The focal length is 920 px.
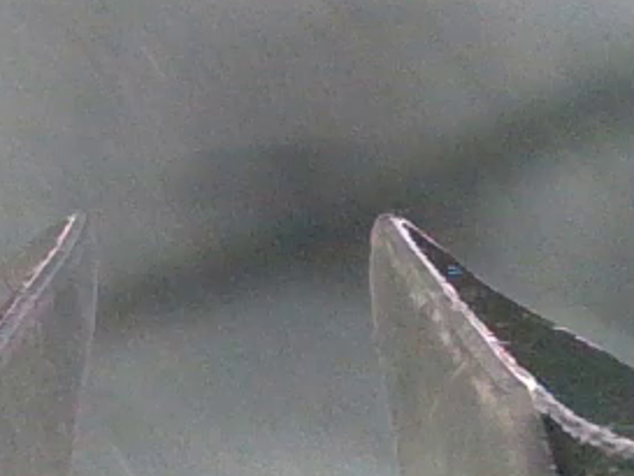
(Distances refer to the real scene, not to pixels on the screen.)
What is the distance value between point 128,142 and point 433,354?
9.4cm

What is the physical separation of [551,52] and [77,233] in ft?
0.312

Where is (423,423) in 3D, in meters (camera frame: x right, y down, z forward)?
(0.012, 0.022, 0.112)

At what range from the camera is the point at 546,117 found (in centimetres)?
17.8

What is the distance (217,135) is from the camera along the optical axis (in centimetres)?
17.9

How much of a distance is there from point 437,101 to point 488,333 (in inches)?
3.41

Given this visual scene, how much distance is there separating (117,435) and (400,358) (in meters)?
0.102

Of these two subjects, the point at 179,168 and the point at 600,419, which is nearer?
the point at 600,419

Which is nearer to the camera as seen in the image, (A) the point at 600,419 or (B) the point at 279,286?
(A) the point at 600,419

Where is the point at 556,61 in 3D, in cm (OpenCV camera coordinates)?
(4.5, -3.3, 17.3)

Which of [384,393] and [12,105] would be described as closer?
[12,105]

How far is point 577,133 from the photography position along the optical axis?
0.589ft

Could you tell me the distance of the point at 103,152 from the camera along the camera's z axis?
0.180 meters

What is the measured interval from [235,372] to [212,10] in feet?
0.258

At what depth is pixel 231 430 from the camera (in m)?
0.207

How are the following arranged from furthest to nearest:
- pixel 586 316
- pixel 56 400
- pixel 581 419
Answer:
pixel 586 316, pixel 56 400, pixel 581 419

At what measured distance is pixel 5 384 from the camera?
92 mm

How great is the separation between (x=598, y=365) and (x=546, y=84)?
0.096 meters

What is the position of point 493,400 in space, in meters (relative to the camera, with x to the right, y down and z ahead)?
(0.015, 0.014, 0.083)

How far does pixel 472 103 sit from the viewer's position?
0.580ft

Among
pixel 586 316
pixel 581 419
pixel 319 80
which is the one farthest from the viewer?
pixel 586 316

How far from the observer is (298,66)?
173mm

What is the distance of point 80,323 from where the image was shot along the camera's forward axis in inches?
5.37
